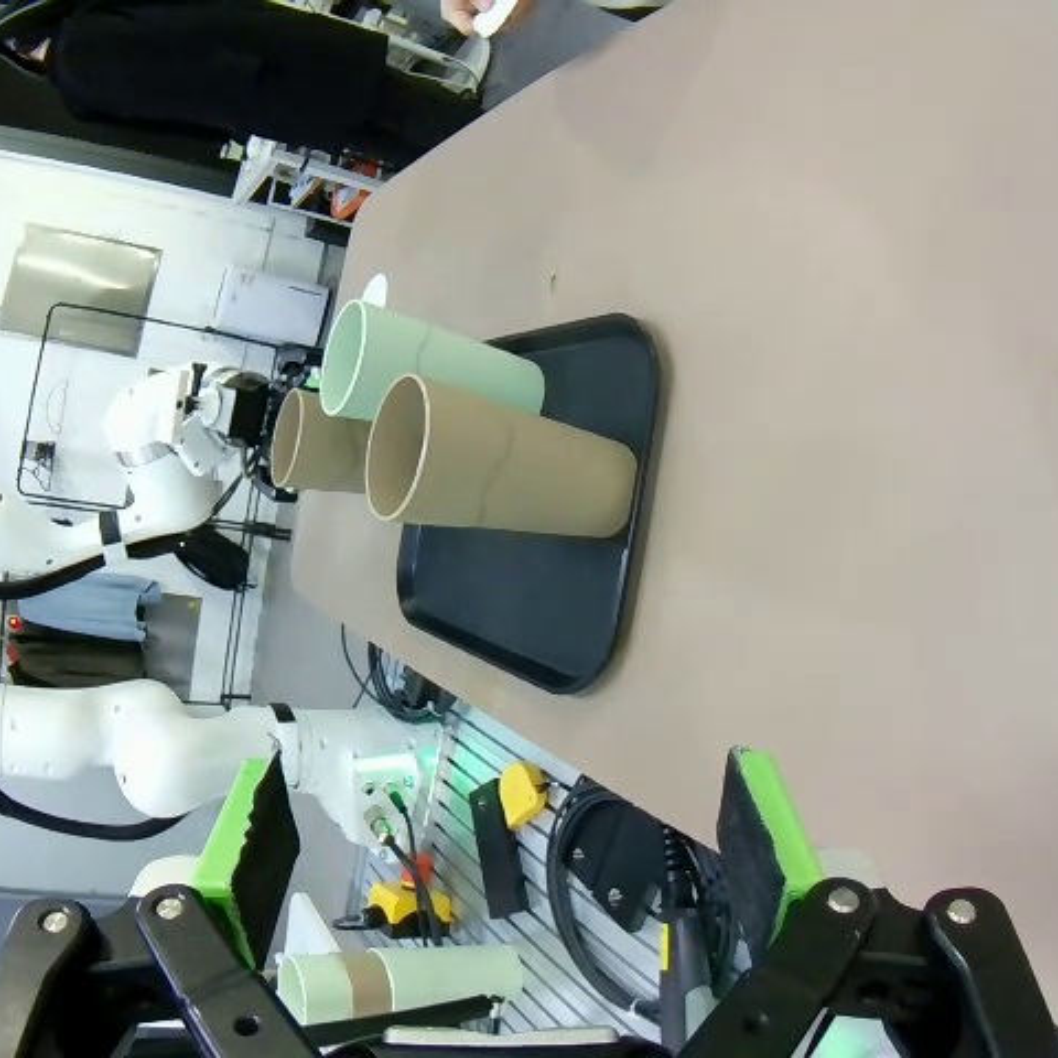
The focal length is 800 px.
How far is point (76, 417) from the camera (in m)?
3.661
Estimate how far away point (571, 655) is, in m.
0.548
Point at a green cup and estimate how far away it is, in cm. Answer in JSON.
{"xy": [378, 347], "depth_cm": 52.7}
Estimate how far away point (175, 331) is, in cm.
382.4
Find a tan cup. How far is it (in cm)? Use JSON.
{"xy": [455, 457], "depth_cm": 42.5}
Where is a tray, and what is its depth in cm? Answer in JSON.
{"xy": [523, 600], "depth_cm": 60.6}
